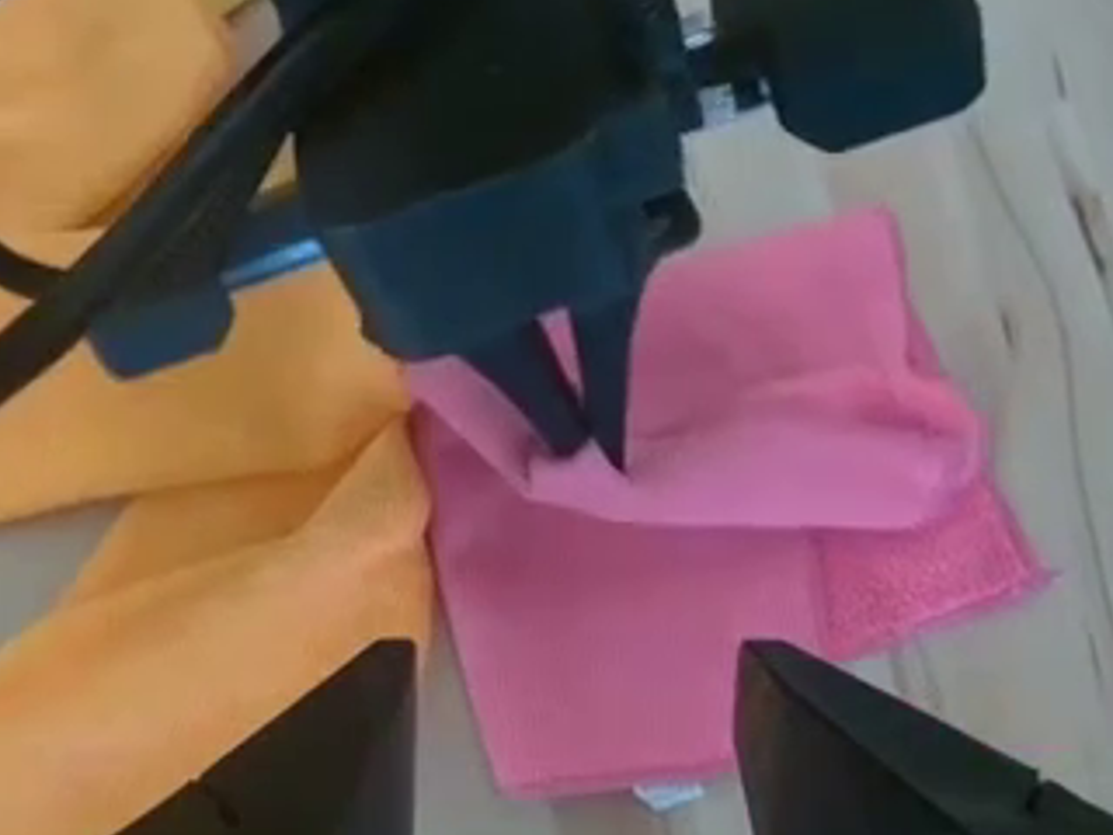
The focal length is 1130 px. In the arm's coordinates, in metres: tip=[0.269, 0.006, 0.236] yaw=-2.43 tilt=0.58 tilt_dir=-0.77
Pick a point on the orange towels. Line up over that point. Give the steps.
Orange towels: pixel (53, 481)
Spot straight below the gripper: (552, 718)
Error right in the image ≈ -0.161 m
Error up in the image ≈ 0.075 m
Image right, in the arm's axes = (cos(yaw), sin(yaw)) = (cos(-2.43), sin(-2.43)) = (-0.757, -0.653)
Image up, in the arm's axes = (-sin(yaw), cos(yaw)) = (0.653, -0.757)
Move = error right × image right + error up × image up = -0.161 × (-0.757, -0.653) + 0.075 × (0.653, -0.757) = (0.171, 0.048) m
Target = tip + move = (0.269, 0.006) + (0.171, 0.048) = (0.440, 0.054) m
Length of the move = √(0.171² + 0.048²) = 0.178 m
Lined up to begin with (within 0.02 m)? 0.178 ≥ 0.02, so no
